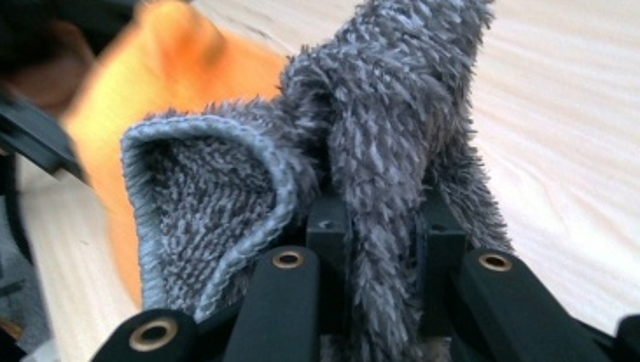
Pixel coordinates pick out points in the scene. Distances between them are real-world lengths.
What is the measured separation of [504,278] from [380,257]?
22 millimetres

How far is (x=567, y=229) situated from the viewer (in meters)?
0.19

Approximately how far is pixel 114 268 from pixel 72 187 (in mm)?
106

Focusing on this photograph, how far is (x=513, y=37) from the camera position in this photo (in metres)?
0.30

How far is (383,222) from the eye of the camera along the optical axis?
7.7cm

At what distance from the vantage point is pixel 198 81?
0.420 feet

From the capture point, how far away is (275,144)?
0.272 ft

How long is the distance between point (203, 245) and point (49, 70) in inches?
5.99

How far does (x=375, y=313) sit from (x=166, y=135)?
6.2 centimetres

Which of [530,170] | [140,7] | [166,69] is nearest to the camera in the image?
[166,69]

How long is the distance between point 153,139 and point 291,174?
36 millimetres

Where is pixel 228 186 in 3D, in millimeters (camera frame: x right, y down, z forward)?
(-21, 1, 90)

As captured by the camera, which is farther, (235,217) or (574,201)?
(574,201)

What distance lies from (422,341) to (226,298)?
43 mm

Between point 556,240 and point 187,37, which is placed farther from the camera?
point 556,240

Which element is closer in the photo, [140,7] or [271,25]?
[140,7]

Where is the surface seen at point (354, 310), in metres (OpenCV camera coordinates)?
(0.007, 0.025, 0.075)

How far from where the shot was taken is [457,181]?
0.313 ft

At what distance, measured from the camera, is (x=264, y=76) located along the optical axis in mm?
134

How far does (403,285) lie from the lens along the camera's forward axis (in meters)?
0.07

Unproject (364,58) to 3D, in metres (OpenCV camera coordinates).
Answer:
(0.010, -0.026, 0.080)

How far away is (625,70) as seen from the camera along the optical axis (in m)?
0.25

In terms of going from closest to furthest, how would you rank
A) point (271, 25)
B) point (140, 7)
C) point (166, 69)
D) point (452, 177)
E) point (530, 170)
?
point (452, 177), point (166, 69), point (140, 7), point (530, 170), point (271, 25)
